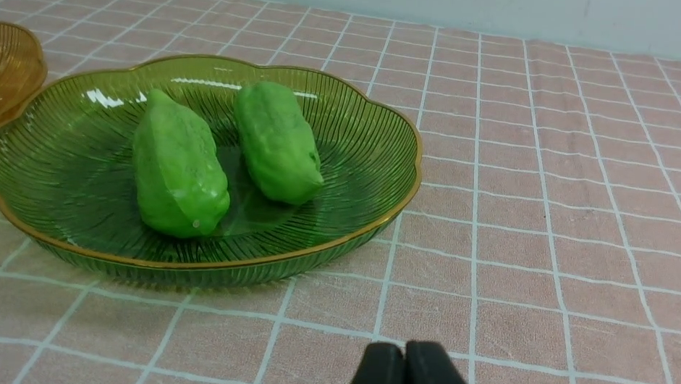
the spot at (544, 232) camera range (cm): 41.3
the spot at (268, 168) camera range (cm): 38.8
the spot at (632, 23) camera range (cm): 70.3
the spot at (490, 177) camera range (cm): 46.8
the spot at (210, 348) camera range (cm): 31.1
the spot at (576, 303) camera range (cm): 35.6
